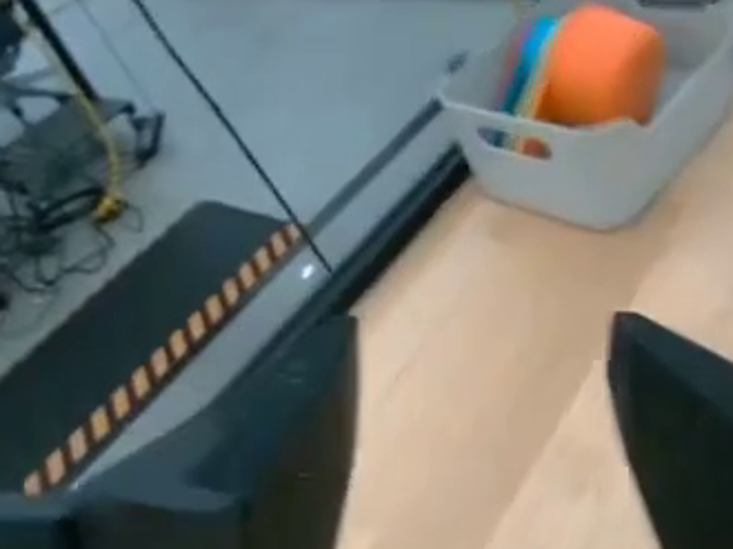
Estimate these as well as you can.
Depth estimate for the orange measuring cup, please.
43.5 cm
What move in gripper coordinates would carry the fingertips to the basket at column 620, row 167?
right: 10.4 cm; down: 5.0 cm; forward: 30.7 cm
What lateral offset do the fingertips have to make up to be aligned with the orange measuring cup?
right: 10.2 cm
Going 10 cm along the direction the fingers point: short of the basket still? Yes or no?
yes
